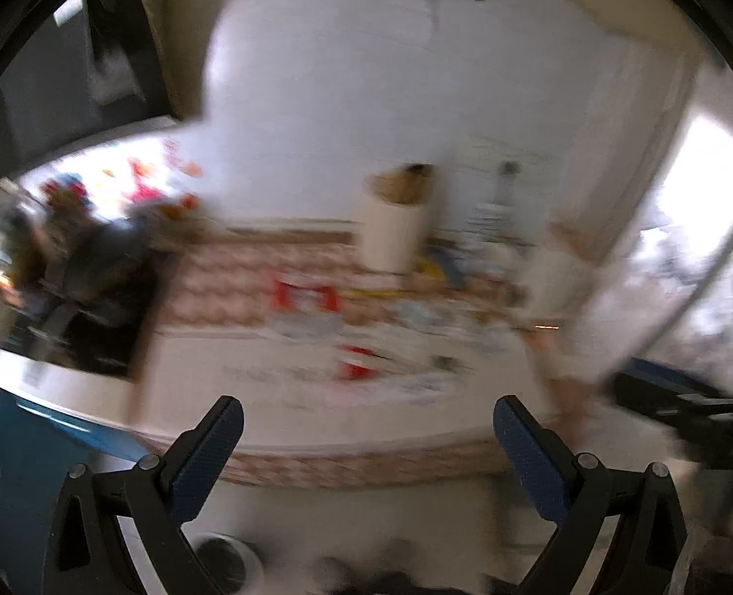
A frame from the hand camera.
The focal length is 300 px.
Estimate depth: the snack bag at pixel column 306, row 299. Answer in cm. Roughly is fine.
Depth: 58 cm.
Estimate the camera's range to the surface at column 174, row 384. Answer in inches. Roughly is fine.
Depth: 16 in.
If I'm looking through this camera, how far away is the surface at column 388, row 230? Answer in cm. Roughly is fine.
Around 58 cm.
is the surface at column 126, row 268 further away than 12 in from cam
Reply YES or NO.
YES.
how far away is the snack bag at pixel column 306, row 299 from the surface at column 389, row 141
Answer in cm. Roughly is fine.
38 cm or so.
